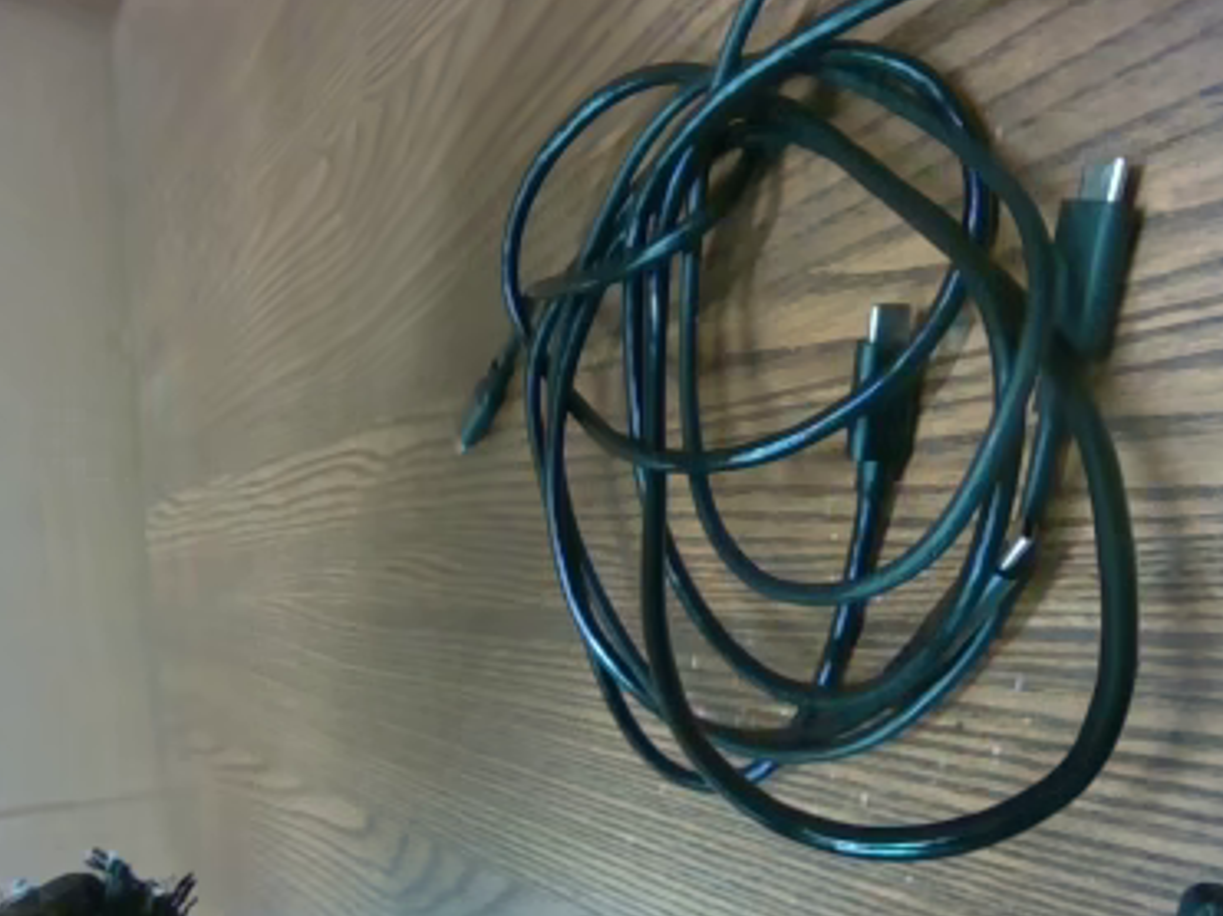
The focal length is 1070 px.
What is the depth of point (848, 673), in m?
0.23
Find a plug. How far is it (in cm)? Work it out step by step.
Location: (1102, 222)
Endpoints: (1071, 346), (1112, 160)
Size in the image = sqrt((1112 - 1071)^2 + (346 - 160)^2) = 190 px
Actual size ≈ 2.9 cm
Distance from the camera = focal length * actual size / size in the image = 1070 * 2.9 / 190 = 16.3 cm
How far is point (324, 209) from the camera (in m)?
0.47
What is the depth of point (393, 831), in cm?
44.3
